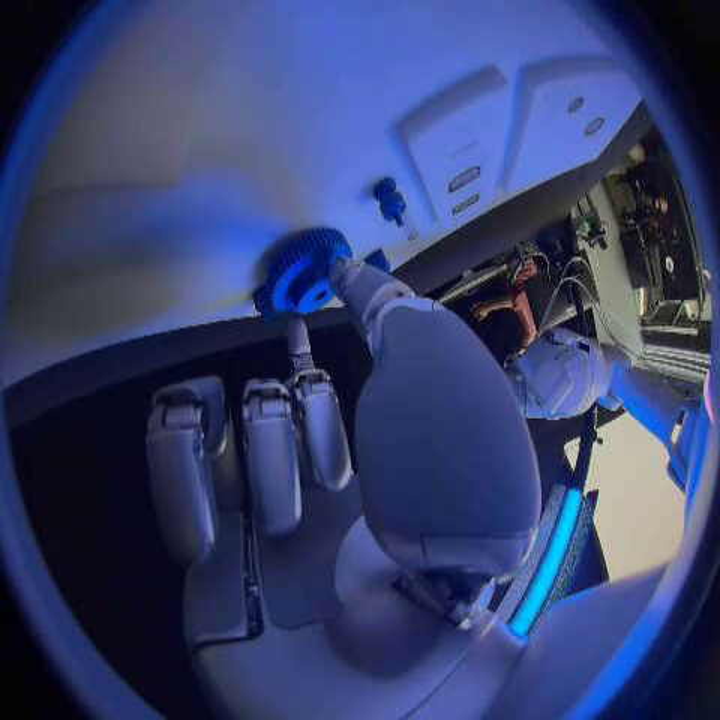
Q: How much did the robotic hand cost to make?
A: I can't tell that from the photo.
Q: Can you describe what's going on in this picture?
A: A robotic hand with grey, jointed fingers is pinching a blue toothed wheel over a pale surface, with a smaller blue piece lying nearby. The view is round and distorted like a fisheye lens, with a bluish tint over much of it. Cables and other equipment can be seen in the background on the right.
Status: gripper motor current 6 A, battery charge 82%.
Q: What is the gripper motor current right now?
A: The gripper motor current is 6 A.
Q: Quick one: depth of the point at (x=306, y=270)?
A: 0.120 meters
